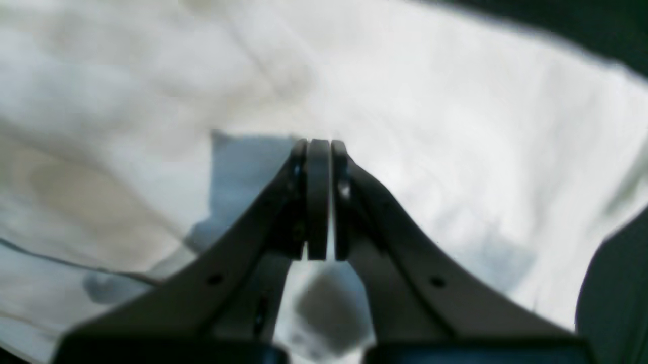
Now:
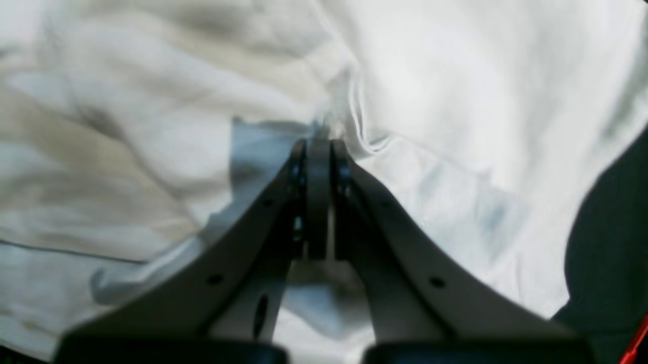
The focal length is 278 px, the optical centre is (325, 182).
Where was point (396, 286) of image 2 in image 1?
on the gripper
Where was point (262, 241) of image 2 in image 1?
on the gripper
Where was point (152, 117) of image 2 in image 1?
hidden
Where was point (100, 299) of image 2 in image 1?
hidden
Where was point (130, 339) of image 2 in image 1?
on the gripper
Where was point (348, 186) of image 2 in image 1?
on the gripper
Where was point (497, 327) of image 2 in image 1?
on the gripper
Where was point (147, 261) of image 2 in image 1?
hidden
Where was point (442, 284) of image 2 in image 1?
on the gripper
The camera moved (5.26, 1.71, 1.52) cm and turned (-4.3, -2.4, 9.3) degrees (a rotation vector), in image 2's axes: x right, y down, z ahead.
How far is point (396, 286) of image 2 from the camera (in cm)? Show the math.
In image 1: it moves with the camera, so can't triangulate
Estimated depth ≈ 6.3 cm
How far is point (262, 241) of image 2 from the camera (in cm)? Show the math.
In image 1: it moves with the camera, so can't triangulate
Estimated depth ≈ 6.8 cm
